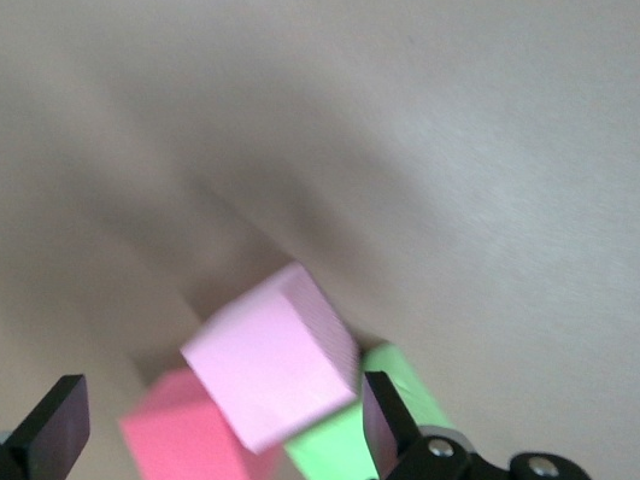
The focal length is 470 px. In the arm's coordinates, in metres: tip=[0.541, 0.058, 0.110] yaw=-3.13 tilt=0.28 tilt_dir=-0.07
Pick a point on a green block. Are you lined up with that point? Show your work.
Green block: at (330, 455)
Where the gripper would land: (263, 331)
Offset right in the picture ≈ 0.031 m
Offset up in the picture ≈ -0.058 m
Picture right, in the arm's axes = (cos(yaw), sin(yaw)) = (cos(-3.13), sin(-3.13)) = (-1.000, -0.012)
Picture up, in the arm's axes = (-sin(yaw), cos(yaw)) = (0.012, -1.000)
Move = offset right × picture right + offset up × picture up = 0.031 × (-1.000, -0.012) + (-0.058) × (0.012, -1.000) = (-0.032, 0.058) m
New position = tip + move = (0.541, 0.058) + (-0.032, 0.058) = (0.509, 0.116) m
Distance to move = √((-0.032)² + 0.058²) = 0.066 m
Lined up (within 0.02 m)? 0.066 ≥ 0.02, so no
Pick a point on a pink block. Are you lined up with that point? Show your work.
Pink block: at (274, 358)
Where the gripper would land: (263, 331)
Offset right in the picture ≈ 0.005 m
Offset up in the picture ≈ -0.012 m
Picture right, in the arm's axes = (cos(yaw), sin(yaw)) = (cos(-3.13), sin(-3.13)) = (-1.000, -0.012)
Picture up, in the arm's axes = (-sin(yaw), cos(yaw)) = (0.012, -1.000)
Move = offset right × picture right + offset up × picture up = 0.005 × (-1.000, -0.012) + (-0.012) × (0.012, -1.000) = (-0.005, 0.012) m
New position = tip + move = (0.541, 0.058) + (-0.005, 0.012) = (0.536, 0.070) m
Distance to move = √((-0.005)² + 0.012²) = 0.013 m
Lined up (within 0.02 m)? 0.013 < 0.02, so yes
